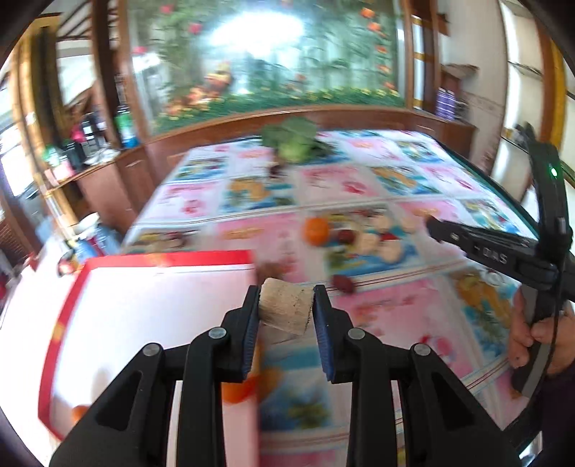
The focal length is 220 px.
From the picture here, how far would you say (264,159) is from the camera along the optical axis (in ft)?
1.568

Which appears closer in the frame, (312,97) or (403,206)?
(403,206)

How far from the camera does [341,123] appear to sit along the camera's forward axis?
1148 mm

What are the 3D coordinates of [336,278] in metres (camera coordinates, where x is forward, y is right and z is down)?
(0.208, 0.050, 0.041)

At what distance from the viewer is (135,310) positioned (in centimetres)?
19.5

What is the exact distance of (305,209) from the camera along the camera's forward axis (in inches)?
12.57

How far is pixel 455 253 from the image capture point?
225 mm

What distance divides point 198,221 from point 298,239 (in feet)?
0.522

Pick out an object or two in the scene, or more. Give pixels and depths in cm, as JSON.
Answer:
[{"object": "round orange tangerine", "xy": [316, 231], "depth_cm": 24.6}]

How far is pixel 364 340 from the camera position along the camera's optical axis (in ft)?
0.239

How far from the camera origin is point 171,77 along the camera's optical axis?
0.905 m

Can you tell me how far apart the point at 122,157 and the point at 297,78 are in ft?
3.725

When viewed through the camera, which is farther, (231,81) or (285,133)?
(231,81)

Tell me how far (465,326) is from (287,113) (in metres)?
1.215

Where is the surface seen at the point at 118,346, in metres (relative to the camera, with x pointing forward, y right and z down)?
(0.158, -0.172, 0.114)

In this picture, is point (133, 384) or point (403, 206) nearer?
point (133, 384)

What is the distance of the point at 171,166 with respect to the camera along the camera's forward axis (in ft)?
3.938

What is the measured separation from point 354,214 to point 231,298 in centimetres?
19.8
